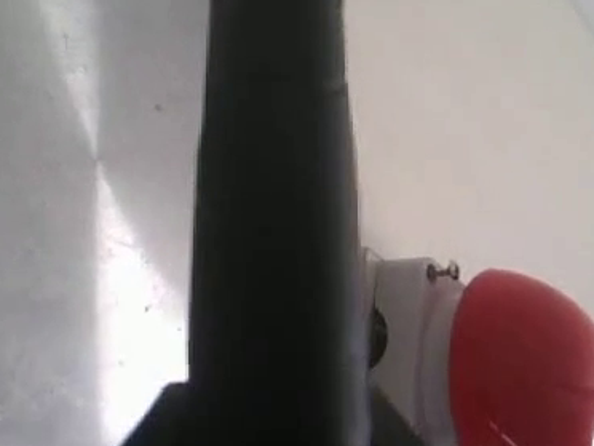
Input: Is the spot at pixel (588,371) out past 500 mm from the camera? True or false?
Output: False
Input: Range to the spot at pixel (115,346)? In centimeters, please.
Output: 19.6 cm
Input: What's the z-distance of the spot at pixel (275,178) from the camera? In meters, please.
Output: 0.088 m
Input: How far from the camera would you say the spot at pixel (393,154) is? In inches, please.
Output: 13.1 in
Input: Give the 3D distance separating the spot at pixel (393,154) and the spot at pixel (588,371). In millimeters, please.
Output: 114 mm
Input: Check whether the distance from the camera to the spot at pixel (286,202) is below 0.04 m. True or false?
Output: False
